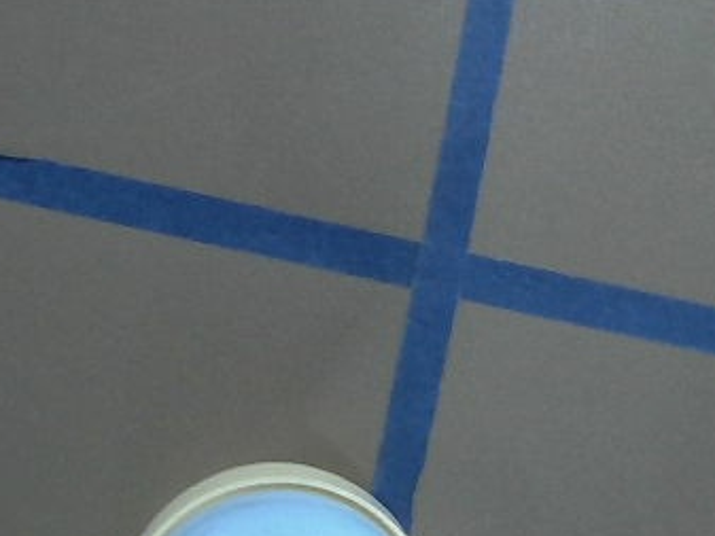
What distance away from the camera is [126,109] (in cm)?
20.1

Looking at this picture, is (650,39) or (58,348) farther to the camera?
(650,39)

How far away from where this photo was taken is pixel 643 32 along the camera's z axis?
21.8cm

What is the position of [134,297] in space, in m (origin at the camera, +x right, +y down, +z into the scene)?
(-0.046, 0.006, 0.200)

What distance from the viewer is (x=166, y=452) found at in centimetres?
20.1

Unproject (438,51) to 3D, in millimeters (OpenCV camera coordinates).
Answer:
(17, -46, 211)

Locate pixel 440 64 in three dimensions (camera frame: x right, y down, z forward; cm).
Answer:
(1.8, -4.4, 21.1)

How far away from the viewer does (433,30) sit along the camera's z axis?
21.1 cm

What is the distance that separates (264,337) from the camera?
0.671 ft

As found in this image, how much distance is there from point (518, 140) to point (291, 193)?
0.05 m

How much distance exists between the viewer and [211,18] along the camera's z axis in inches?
8.02

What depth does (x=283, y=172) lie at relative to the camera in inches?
8.10

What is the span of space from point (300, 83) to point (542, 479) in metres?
0.10

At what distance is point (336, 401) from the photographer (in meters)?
0.21

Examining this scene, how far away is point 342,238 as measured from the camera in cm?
20.7

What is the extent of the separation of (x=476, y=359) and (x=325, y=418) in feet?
0.11

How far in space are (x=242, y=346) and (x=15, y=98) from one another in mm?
71

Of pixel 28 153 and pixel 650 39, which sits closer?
pixel 28 153

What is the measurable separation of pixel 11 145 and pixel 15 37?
2.3 centimetres

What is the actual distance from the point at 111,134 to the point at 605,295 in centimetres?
11.0
